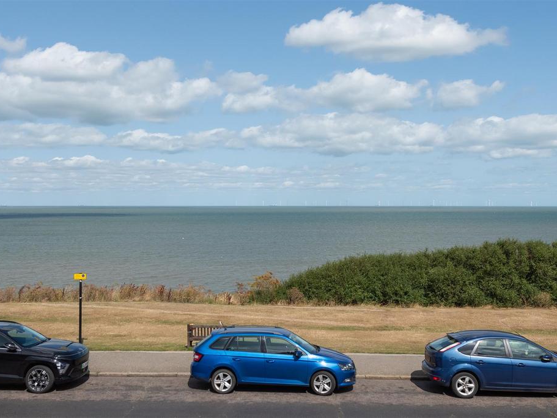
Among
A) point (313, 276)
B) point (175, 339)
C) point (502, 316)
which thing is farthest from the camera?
point (313, 276)

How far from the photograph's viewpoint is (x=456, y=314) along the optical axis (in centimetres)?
2577

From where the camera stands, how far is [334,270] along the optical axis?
30430mm

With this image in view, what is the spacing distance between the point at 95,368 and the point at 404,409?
26.9ft

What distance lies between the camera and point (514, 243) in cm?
3144

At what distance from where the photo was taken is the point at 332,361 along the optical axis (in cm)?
1317

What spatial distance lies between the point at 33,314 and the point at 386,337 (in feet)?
49.3

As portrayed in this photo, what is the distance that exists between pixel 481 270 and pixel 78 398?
75.3 feet

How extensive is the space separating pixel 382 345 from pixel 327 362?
597 cm

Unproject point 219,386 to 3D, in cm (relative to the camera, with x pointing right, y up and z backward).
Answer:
(-138, -416, -1312)

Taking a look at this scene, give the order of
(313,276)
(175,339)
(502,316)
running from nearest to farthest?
(175,339) → (502,316) → (313,276)

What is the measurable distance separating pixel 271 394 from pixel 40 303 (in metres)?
19.1

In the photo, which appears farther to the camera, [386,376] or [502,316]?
[502,316]

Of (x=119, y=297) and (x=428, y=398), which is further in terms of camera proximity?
(x=119, y=297)

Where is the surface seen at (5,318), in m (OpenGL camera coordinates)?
(-11.37, -4.57, -23.30)

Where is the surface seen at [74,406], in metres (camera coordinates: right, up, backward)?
(-4.44, -4.31, -12.19)

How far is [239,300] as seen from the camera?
2999 cm

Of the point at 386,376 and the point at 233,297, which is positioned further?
the point at 233,297

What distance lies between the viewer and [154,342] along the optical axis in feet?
61.6

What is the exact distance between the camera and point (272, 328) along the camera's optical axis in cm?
1439

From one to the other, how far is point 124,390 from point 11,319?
12278 mm

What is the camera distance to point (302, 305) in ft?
94.8

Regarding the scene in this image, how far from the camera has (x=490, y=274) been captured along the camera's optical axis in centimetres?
2980
